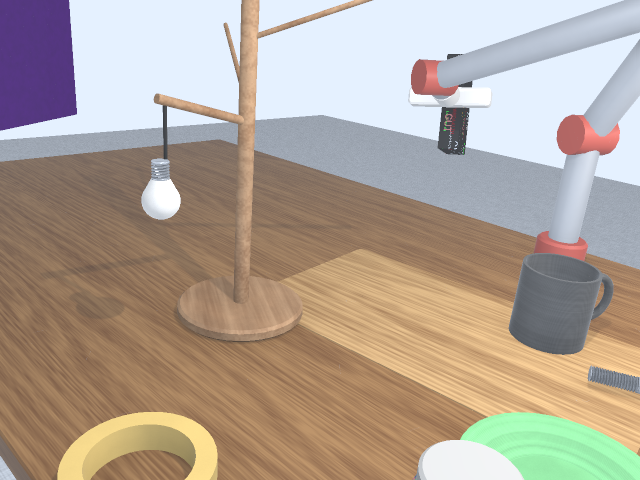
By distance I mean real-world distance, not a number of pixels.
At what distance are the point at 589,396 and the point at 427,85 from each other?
1.846ft

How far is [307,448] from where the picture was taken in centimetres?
46.3

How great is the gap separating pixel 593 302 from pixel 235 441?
0.40m

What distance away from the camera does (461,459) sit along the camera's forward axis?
314 millimetres

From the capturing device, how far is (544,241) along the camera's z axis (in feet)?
2.90

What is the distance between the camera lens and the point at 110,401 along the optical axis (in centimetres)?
49.9

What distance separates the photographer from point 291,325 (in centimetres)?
63.0

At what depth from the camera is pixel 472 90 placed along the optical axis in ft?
3.54

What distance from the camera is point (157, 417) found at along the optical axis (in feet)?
1.47

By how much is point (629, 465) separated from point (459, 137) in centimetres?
80.4

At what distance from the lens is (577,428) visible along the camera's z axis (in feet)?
1.58

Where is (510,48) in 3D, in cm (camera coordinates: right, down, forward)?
(27.5, -27.7, 83.7)

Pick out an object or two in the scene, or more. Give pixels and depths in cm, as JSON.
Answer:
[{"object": "bulb", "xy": [160, 192], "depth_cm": 52.4}, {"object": "mug", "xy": [557, 302], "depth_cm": 61.1}]

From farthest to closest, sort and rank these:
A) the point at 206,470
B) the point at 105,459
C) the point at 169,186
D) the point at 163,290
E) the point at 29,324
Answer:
the point at 163,290 → the point at 29,324 → the point at 169,186 → the point at 105,459 → the point at 206,470

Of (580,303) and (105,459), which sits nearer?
(105,459)

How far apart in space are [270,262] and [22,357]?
34.5 cm

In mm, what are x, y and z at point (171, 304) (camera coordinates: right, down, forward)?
(-172, 75, 672)
